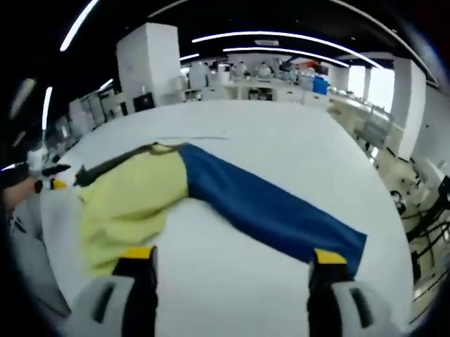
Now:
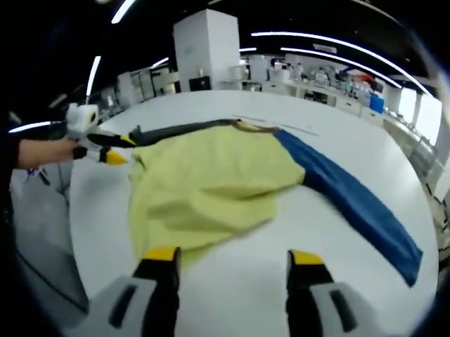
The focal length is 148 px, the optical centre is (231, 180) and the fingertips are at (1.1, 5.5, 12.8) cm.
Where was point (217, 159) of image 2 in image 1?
[129, 187]
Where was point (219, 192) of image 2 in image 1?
[123, 216]
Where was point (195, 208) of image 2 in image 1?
[109, 233]
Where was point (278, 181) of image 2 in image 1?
[166, 198]
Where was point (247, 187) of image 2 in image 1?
[141, 209]
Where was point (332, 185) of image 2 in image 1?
[214, 193]
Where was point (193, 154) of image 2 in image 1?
[114, 187]
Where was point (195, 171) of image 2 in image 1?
[112, 202]
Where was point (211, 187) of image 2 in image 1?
[118, 214]
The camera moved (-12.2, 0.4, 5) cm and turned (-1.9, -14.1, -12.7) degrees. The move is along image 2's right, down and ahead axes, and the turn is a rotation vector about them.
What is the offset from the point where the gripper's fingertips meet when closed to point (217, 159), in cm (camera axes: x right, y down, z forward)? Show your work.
Match in image 1: (129, 187)
Lens distortion: too large to triangulate
Depth by eye ≈ 25.4 cm
Right of the camera = (x - centre x) · depth / focal length = (217 - 231) · 25.4 / 148 = -2.4 cm
Down from the camera = (y - centre y) · depth / focal length = (159 - 180) · 25.4 / 148 = -3.6 cm
Offset = (right, down, depth) - fingertips = (-2.4, -3.6, 25.4) - (1.1, 5.5, 12.8) = (-3.5, -9.1, 12.6) cm
Between the fingers? no
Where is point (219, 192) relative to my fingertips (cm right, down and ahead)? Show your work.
Match in image 1: (123, 216)
Lens distortion: too large to triangulate
Depth by eye ≈ 19.6 cm
Right of the camera = (x - centre x) · depth / focal length = (219 - 231) · 19.6 / 148 = -1.6 cm
Down from the camera = (y - centre y) · depth / focal length = (192 - 180) · 19.6 / 148 = 1.6 cm
Offset = (right, down, depth) - fingertips = (-1.6, 1.6, 19.6) - (1.1, 5.5, 12.8) = (-2.7, -3.9, 6.8) cm
Between the fingers? no
